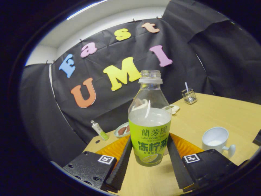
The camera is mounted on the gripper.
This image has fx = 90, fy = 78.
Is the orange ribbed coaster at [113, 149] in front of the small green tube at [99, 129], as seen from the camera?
Yes.

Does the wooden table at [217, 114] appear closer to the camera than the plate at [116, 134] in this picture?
Yes.

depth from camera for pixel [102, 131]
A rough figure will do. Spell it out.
Sixty-one centimetres.

